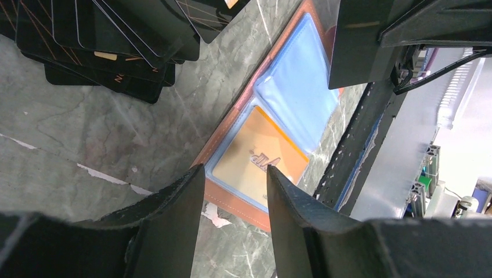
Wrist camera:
| the card holder at [292, 92] distance along gripper axis | 65 mm |
| the card holder at [292, 92] side relative to gripper (left/right) | right |
| the orange-gold card at [261, 147] side-to-side offset | right 18 mm |
